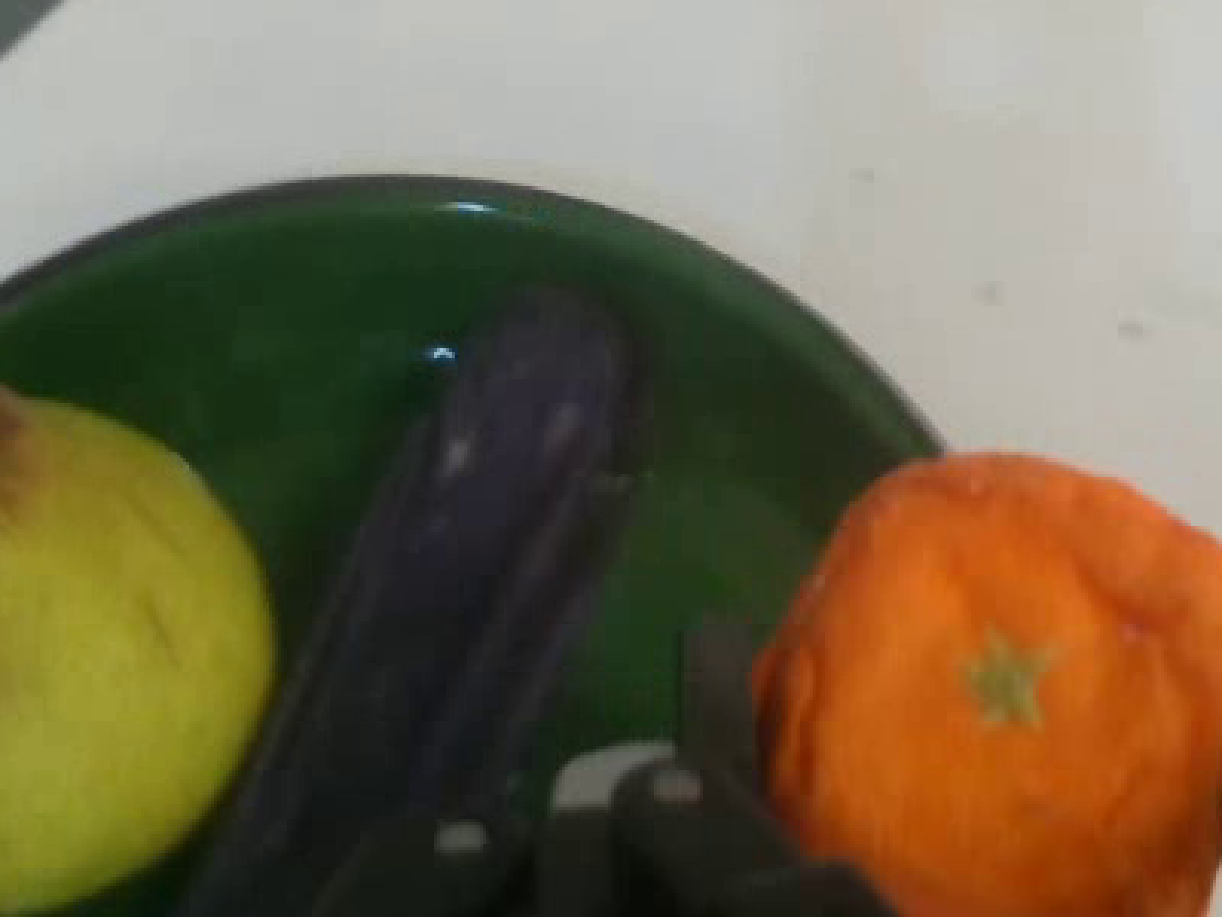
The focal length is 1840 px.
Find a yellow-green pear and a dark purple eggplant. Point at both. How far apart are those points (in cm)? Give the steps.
Yellow-green pear: pixel (25, 625), depth ≈ 24.2 cm
Dark purple eggplant: pixel (420, 683), depth ≈ 29.5 cm
Offset in the image plane ≈ 4.7 cm
Depth offset = 29.5 − 24.2 = 5.3 cm
Distance = √(offset in the image plane² + depth offset²) = √(4.7² + 5.3²) = 7.1 cm
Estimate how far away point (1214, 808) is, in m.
0.16
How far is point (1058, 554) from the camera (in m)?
0.17
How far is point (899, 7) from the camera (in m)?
0.40
